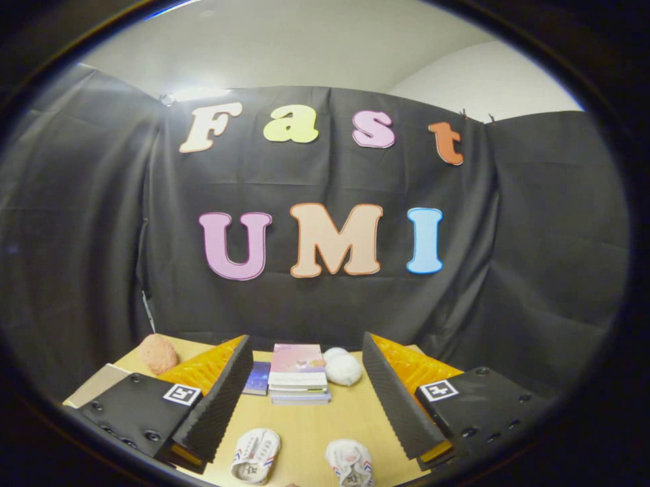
The estimated depth of the square black-and-white marker seen at x=182, y=394 from the camera is 2.1 in.
Looking at the surface at x=435, y=205 and the books seen at x=298, y=372, what sits nearer the lens is the books seen at x=298, y=372.
The camera sees the surface at x=182, y=173 at a depth of 31.8 in.
Along the camera's viewing axis, the surface at x=383, y=120 is 34.7 in out.
